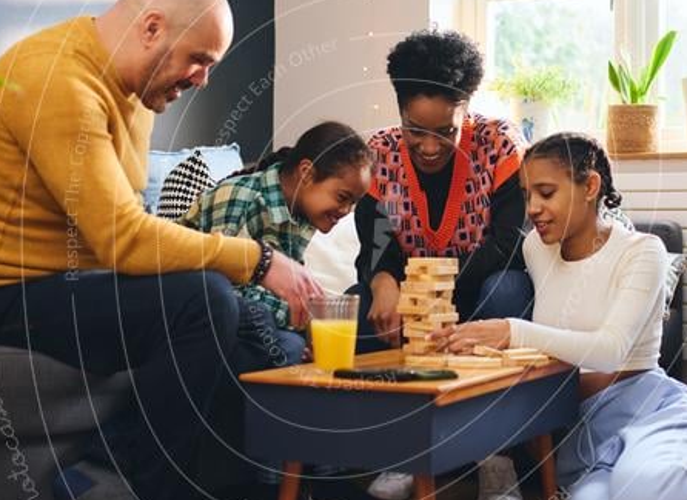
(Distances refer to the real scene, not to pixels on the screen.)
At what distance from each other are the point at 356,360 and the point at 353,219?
2.20 feet

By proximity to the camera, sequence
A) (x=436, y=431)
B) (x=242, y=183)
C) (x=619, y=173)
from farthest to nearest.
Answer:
(x=619, y=173) → (x=242, y=183) → (x=436, y=431)

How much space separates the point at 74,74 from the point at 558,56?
166cm

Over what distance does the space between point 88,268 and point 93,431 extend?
23cm

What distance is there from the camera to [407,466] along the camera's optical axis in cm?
135

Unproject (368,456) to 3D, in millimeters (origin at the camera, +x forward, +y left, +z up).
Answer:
(1369, -31, -249)

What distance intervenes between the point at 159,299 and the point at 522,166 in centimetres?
70

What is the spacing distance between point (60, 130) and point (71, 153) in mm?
33

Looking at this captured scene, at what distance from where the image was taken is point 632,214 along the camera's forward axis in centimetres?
271

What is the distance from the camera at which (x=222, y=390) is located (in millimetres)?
1724

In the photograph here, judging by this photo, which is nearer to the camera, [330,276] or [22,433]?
[22,433]

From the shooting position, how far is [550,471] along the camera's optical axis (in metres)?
1.72

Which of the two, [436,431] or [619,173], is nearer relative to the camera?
[436,431]

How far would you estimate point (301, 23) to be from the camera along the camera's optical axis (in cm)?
264

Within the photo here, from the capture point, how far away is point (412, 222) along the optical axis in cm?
207

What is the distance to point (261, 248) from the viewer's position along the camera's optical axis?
1593mm

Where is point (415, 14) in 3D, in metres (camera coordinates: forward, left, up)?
(2.66, -0.17, 0.55)

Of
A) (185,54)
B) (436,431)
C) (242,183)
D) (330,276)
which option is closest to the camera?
(436,431)

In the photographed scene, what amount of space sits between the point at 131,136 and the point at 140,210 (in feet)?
0.62

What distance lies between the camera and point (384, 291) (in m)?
1.95

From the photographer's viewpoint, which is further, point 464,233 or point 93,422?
point 464,233

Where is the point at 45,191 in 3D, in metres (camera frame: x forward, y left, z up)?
(1.54, 0.40, 0.08)

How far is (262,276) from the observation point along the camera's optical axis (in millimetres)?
1590
